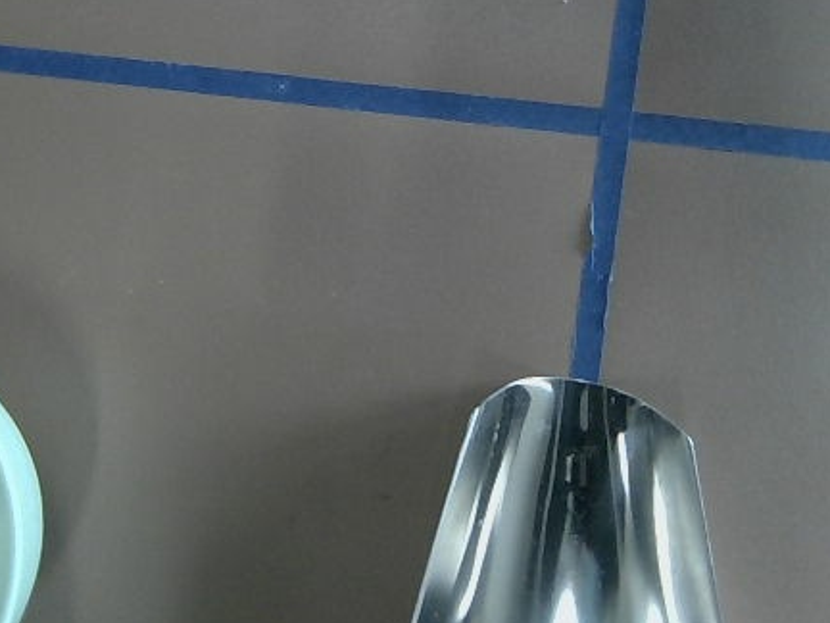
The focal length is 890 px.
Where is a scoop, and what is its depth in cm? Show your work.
Position in the image: (567, 612)
Endpoints: (431, 552), (709, 552)
Size in the image = 709 - 431 = 278 px
Physical size ≈ 9.0 cm
Distance from the camera = focal length * physical size / size in the image = 890 * 9.0 / 278 = 28.8 cm
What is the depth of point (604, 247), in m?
0.307
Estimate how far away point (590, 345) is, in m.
0.306
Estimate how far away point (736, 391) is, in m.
0.300
